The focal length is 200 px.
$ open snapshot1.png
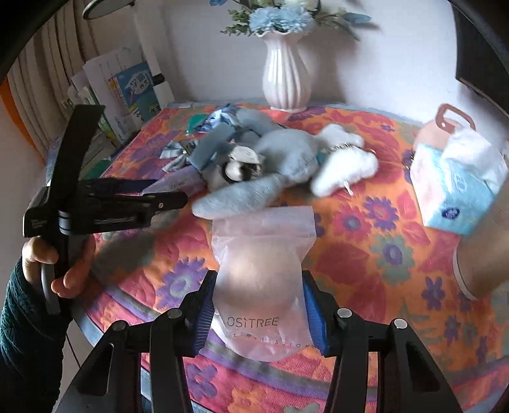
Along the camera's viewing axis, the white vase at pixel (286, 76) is 26.4 cm out.
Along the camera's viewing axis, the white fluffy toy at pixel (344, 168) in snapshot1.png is 16.8 cm out.
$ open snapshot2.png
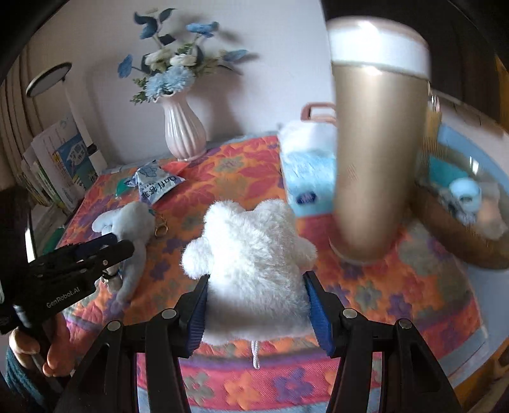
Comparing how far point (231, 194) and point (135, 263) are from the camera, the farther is point (231, 194).
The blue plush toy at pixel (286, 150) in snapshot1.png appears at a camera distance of 16.1 cm.
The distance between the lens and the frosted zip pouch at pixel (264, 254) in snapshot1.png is 11.3 cm.
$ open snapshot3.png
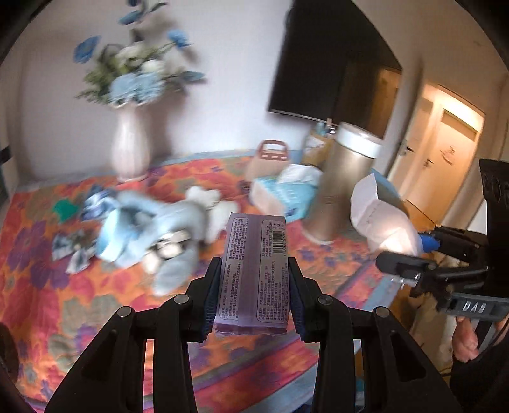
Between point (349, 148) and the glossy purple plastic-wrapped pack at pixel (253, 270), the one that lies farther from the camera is point (349, 148).
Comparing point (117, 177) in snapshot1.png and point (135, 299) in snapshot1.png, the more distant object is point (117, 177) in snapshot1.png.
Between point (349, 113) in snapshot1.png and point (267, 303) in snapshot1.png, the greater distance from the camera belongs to point (349, 113) in snapshot1.png.
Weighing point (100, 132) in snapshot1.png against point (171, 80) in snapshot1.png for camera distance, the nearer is point (100, 132) in snapshot1.png.
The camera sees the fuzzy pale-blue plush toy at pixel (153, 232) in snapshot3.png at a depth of 21.6 cm.
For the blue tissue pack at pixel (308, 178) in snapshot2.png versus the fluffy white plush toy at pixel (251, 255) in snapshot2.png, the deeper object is the blue tissue pack.
